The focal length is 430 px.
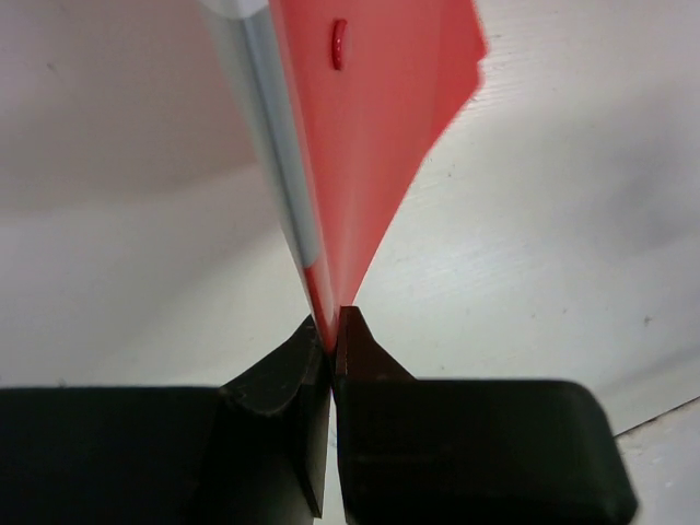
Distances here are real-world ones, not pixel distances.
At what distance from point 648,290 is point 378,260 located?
255 mm

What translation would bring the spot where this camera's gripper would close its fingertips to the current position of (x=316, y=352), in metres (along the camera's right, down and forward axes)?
(-0.003, 0.003, -0.050)

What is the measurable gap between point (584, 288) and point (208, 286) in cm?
28.9

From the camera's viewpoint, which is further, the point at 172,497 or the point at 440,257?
the point at 440,257

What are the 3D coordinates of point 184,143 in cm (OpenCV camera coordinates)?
(-9.1, -6.7, 23.0)

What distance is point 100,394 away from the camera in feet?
0.111

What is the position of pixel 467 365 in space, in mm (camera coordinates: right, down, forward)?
(89, 75, 330)

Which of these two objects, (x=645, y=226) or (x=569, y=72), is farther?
(x=645, y=226)

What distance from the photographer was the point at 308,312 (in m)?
0.278

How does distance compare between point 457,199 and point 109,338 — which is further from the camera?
point 457,199

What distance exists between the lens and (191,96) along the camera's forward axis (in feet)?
0.737

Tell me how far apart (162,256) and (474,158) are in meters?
0.205

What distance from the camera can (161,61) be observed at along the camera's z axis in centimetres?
21.6

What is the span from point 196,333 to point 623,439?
1.332ft

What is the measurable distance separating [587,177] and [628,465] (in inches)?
11.68

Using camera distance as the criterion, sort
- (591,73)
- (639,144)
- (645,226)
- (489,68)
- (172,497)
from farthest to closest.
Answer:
(645,226)
(639,144)
(591,73)
(489,68)
(172,497)

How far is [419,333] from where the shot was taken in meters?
0.308

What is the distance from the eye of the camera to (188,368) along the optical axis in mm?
264

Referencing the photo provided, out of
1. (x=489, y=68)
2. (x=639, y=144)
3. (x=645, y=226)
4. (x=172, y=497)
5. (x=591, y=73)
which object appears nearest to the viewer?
(x=172, y=497)

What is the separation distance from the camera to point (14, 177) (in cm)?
21.1

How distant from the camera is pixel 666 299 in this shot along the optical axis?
0.378 metres

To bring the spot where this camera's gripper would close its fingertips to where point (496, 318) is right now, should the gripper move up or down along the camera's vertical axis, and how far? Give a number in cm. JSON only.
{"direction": "down", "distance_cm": 2.2}

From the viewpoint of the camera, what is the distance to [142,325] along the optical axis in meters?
0.249

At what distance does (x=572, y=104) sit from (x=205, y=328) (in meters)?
0.289

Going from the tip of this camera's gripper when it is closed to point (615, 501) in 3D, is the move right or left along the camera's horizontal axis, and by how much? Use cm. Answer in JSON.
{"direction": "right", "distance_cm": 2.4}

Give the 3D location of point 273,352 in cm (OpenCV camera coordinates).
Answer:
(-1.8, 2.0, 9.9)

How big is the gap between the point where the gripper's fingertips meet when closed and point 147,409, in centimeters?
11.7
